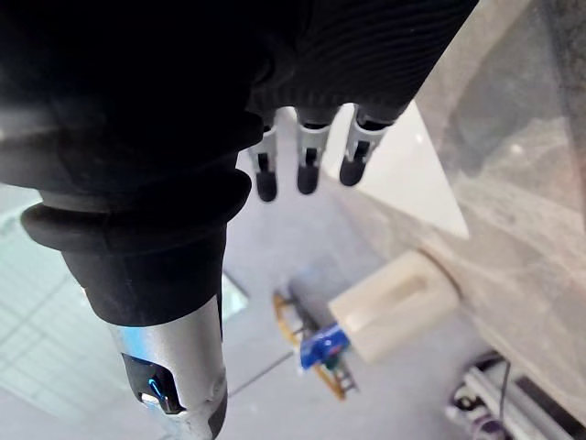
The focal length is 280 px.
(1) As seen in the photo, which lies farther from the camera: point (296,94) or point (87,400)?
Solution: Point (87,400), I'd say.
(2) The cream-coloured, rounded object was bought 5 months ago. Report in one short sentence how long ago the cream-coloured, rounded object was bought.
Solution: It was bought 5 months ago.
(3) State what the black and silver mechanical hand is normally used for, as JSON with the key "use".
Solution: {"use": "grasping and manipulating objects"}
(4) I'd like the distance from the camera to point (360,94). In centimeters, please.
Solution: Around 10.0 cm.
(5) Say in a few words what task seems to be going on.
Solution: Unclear, perhaps reaching near a flat white item
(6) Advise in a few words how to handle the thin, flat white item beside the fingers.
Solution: Grip it gently by an edge
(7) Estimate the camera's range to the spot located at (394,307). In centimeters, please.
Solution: It's 32.1 cm away.
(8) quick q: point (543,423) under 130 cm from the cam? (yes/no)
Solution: yes
